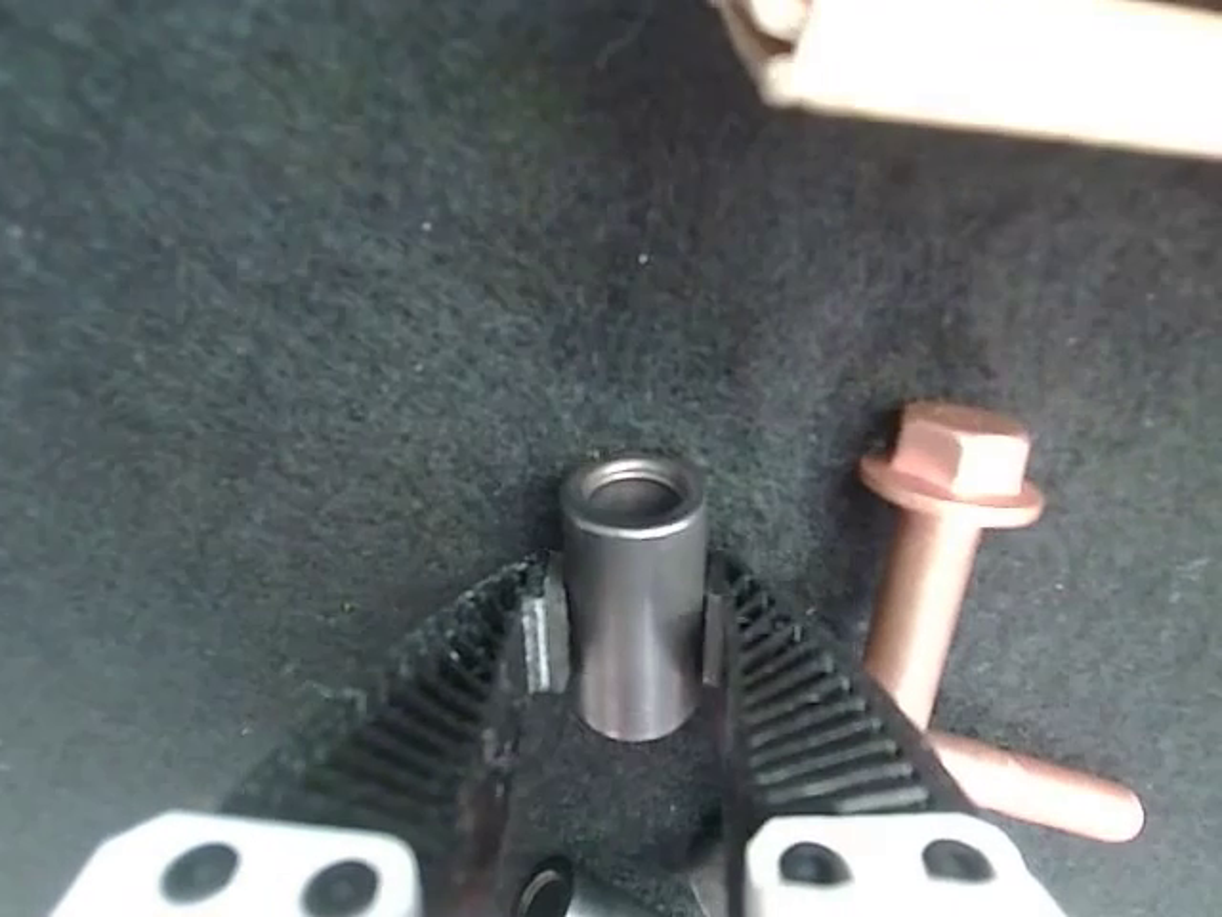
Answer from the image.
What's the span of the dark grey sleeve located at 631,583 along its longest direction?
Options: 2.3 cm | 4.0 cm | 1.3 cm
4.0 cm
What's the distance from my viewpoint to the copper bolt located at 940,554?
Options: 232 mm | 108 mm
108 mm
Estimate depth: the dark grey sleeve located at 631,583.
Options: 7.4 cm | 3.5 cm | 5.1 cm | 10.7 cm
10.7 cm
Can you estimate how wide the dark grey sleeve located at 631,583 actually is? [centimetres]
1.7 cm
